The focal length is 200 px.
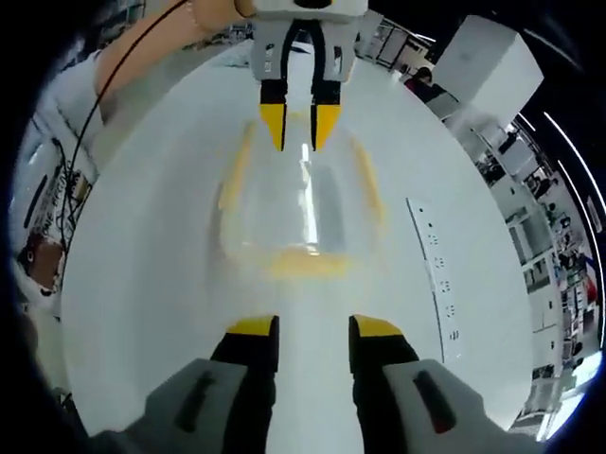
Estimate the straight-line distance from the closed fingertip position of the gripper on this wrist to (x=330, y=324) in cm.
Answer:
7.5

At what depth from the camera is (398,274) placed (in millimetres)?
241

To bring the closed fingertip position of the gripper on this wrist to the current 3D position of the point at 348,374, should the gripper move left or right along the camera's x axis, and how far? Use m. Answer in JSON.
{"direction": "right", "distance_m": 0.026}

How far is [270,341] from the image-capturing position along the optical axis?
0.264 feet

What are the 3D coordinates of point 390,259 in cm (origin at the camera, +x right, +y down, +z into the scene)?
(10.3, 3.9, 24.9)

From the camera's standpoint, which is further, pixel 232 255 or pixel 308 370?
pixel 232 255

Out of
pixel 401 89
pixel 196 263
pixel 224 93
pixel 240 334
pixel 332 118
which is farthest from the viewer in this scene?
pixel 401 89

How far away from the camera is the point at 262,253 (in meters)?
0.207

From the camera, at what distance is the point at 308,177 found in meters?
0.278

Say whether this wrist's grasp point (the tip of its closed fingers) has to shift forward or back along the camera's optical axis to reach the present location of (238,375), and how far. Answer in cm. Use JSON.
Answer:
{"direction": "back", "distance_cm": 7.3}

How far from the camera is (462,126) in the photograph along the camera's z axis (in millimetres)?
1800

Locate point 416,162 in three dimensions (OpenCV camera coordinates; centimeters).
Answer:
(24.3, -16.0, 40.5)

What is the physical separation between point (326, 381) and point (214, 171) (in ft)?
0.940

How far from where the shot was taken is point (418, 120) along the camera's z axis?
607mm

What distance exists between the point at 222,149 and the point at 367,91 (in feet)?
2.072

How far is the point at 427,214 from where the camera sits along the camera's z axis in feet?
1.053

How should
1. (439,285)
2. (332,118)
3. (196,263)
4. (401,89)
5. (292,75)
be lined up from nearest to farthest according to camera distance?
(332,118) → (196,263) → (439,285) → (292,75) → (401,89)

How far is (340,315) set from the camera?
19.7 cm

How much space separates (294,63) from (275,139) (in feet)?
2.388

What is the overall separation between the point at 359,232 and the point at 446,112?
1.446m

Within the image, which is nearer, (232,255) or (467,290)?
(232,255)

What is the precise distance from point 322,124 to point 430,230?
0.848ft

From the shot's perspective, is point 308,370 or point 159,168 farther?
point 159,168

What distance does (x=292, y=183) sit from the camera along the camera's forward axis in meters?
0.264

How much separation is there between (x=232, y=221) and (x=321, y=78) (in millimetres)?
174

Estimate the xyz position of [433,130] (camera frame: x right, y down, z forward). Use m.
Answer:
(0.480, -0.401, 0.617)

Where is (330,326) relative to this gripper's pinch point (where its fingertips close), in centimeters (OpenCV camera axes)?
(0.7, 4.4, 6.1)
